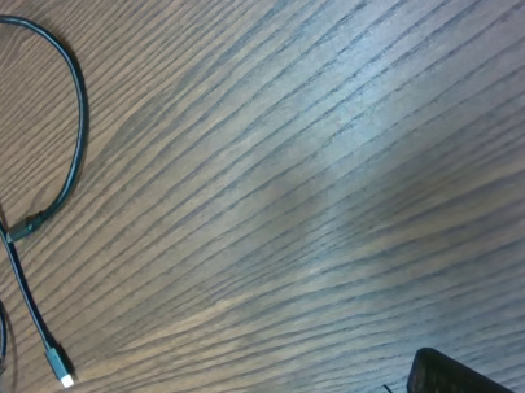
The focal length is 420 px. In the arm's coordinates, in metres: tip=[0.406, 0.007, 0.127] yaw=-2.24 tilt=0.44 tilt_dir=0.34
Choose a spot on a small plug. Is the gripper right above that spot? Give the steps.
Small plug: at (60, 363)
Going straight down, the gripper lands at: (304, 232)
Gap right in the image ≈ -0.169 m
Gap up in the image ≈ -0.114 m
Image right, in the arm's axes = (cos(yaw), sin(yaw)) = (cos(-2.24), sin(-2.24)) = (-0.620, -0.784)
Image up, in the arm's axes = (-sin(yaw), cos(yaw)) = (0.784, -0.620)
Move = gap right × image right + gap up × image up = -0.169 × (-0.620, -0.784) + (-0.114) × (0.784, -0.620) = (0.015, 0.203) m
New position = tip + move = (0.406, 0.007) + (0.015, 0.203) = (0.421, 0.210) m
Length of the move = √(0.015² + 0.203²) = 0.204 m
Lined up (within 0.02 m)? 0.204 ≥ 0.02, so no
